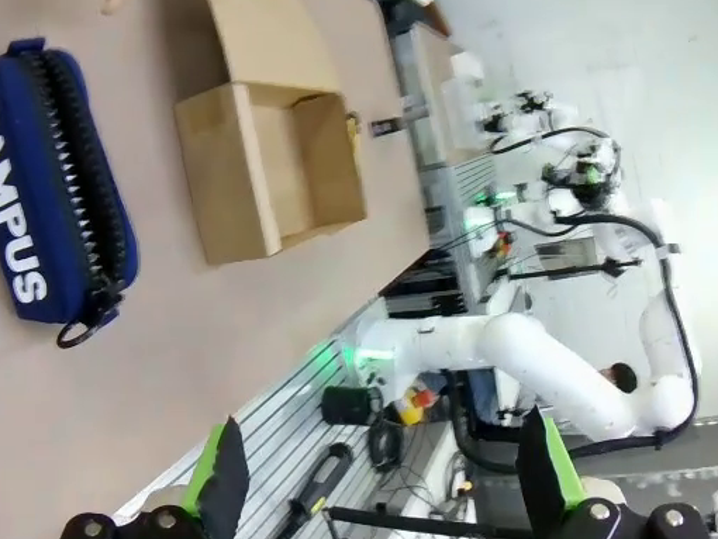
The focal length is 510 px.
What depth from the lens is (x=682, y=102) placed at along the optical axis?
2776mm

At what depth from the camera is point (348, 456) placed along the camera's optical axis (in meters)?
0.970

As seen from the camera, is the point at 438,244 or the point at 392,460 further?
the point at 438,244

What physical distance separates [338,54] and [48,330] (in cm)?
71.2

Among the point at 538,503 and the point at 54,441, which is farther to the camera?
the point at 54,441

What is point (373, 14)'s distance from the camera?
1053 millimetres

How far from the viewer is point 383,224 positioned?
96.7 centimetres

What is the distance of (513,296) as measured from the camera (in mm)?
2537

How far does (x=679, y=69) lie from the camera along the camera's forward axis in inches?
106.58

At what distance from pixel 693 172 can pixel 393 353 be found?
296.3 cm

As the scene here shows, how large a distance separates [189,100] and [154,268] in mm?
182

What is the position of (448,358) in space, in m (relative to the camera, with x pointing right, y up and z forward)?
(0.183, -0.181, 1.025)

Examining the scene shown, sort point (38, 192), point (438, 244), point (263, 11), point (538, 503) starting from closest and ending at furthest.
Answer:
point (538, 503), point (38, 192), point (263, 11), point (438, 244)

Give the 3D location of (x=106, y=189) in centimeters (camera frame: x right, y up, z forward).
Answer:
(-17.2, 5.5, 31.7)

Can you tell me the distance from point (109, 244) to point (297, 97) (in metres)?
0.418

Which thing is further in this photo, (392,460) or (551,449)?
(392,460)

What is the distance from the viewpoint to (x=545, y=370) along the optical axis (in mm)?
921

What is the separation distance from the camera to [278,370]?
2.080ft

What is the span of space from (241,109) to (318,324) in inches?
13.73

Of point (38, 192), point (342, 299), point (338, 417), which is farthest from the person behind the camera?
point (338, 417)

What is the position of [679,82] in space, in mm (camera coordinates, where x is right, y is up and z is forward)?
(2103, 1230, 2739)

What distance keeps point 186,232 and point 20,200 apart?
23.8 centimetres

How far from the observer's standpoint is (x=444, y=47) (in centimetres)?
218.7
